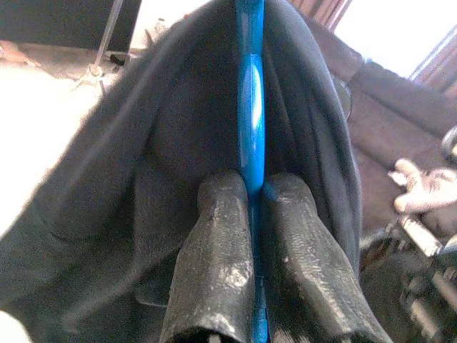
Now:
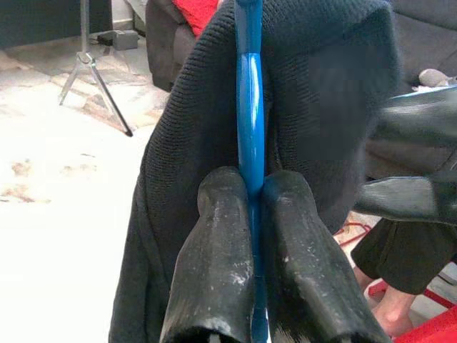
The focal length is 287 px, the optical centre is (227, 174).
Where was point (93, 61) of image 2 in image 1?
[101, 76]
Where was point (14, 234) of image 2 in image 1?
out of view
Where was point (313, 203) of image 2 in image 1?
on the gripper
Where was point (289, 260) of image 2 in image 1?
on the gripper
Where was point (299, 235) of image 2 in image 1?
on the gripper
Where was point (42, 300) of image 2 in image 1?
out of view
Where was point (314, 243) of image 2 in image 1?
on the gripper
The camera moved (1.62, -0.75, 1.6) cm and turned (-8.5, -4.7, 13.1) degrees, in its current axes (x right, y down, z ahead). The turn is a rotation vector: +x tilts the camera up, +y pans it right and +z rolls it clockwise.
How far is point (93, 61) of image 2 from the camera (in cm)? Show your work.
In image 1: (101, 76)
Lens distortion: small
With the camera's turn undone = (101, 76) rotated by (8.5, 4.7, -13.1) degrees = (98, 61)
Disparity in x = 98 - 93 = 5 px, too small to triangulate
Depth: about 105.5 cm
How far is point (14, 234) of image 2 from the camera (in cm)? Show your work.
In image 1: out of view, so can't triangulate
Depth: about 83.0 cm
